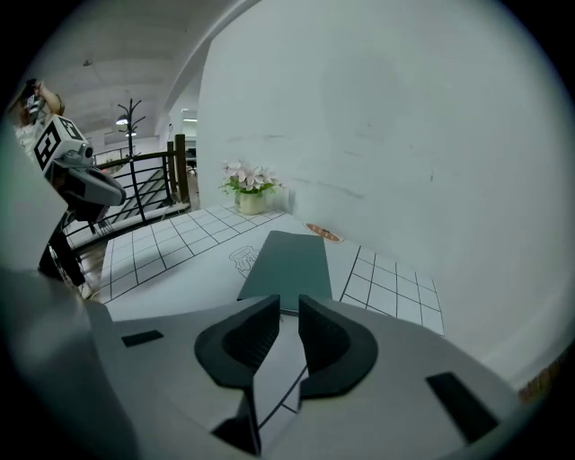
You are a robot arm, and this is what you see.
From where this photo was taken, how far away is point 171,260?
Roughly 9.6 inches from the viewpoint.
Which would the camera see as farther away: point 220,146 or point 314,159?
It would be point 220,146.
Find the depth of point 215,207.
Around 20.0 inches.
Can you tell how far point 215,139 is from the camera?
I'd estimate 30.5 inches.
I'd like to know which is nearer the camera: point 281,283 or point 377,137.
Closer: point 281,283
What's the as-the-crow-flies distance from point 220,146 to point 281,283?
They're about 36.5 inches apart.
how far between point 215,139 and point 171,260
Close to 35.8 inches.
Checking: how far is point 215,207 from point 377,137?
Close to 24.1 inches.
